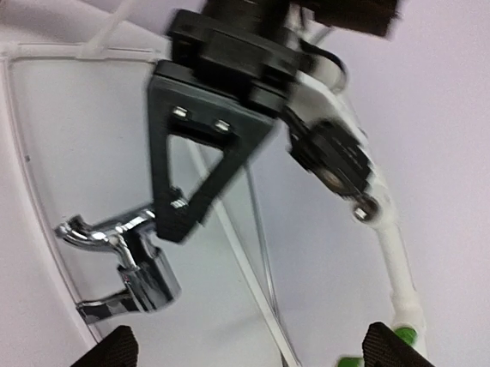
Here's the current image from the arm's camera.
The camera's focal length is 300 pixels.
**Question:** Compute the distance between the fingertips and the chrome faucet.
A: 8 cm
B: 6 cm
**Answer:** A

